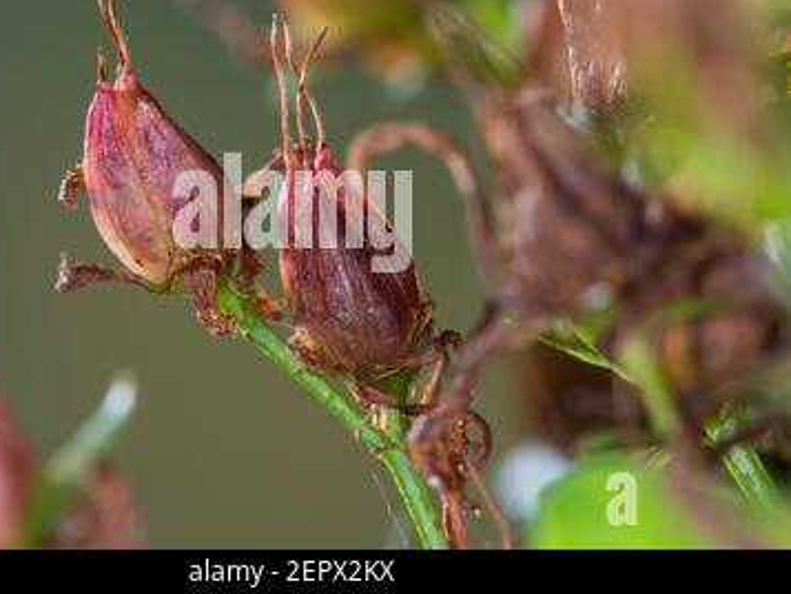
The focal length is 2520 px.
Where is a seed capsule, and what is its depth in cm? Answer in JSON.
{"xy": [340, 271], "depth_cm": 7.2}
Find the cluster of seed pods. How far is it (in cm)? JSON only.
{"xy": [311, 273], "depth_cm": 7.2}
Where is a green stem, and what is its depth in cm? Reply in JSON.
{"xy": [344, 417], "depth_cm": 7.4}
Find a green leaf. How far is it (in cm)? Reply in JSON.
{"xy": [80, 457], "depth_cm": 7.5}
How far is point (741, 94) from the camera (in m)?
0.058
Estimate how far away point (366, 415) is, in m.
0.074
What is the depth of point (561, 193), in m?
0.062
